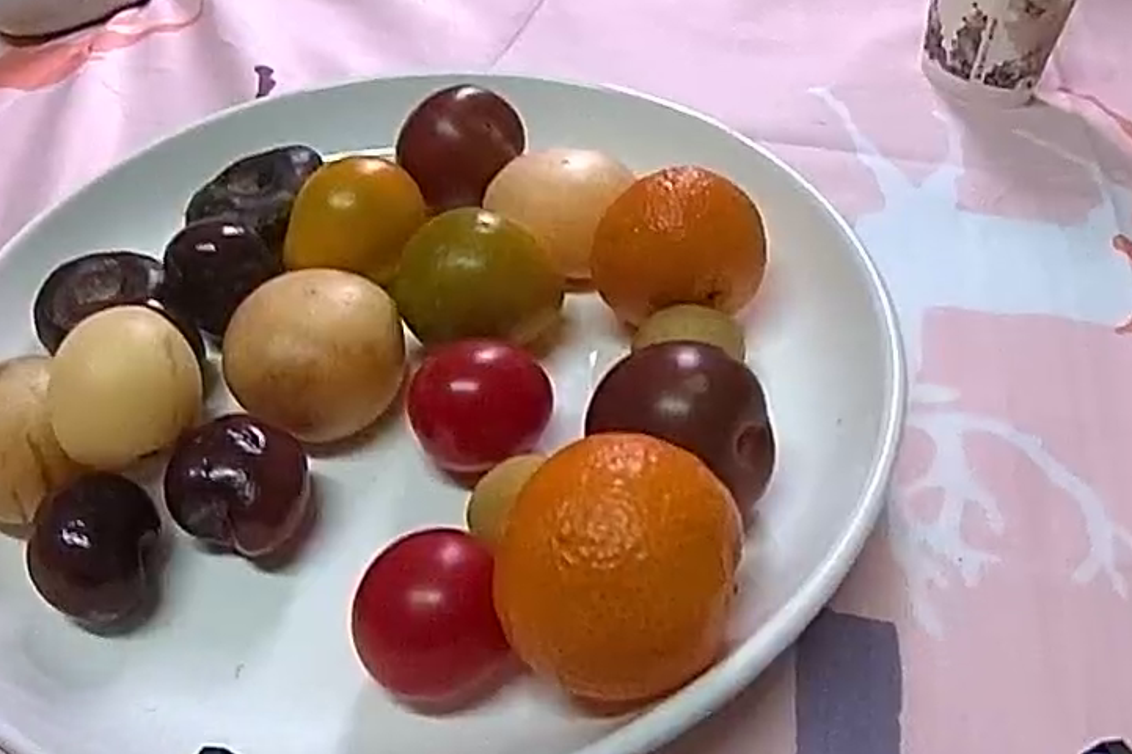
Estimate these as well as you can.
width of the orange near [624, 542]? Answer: 1.6 inches
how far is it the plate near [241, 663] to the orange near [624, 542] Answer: 3.7 inches
